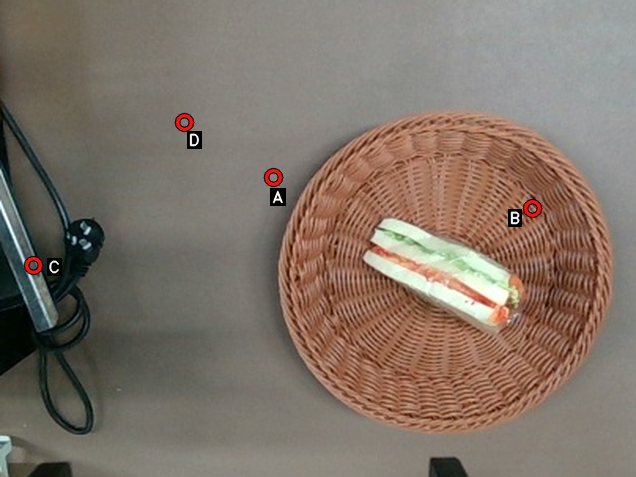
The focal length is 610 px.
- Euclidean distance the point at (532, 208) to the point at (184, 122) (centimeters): 33.4
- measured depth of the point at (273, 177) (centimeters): 58.6
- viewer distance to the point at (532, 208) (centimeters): 56.2
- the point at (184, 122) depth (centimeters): 58.1
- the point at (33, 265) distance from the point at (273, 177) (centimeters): 22.5
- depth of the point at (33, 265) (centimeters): 52.4
